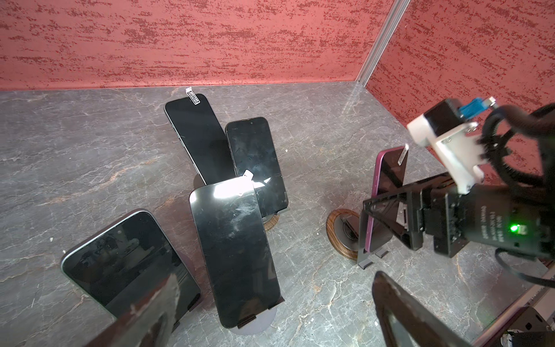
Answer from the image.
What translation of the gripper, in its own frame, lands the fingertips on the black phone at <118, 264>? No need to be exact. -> The gripper should go 14 cm to the left, 7 cm down and 7 cm forward.
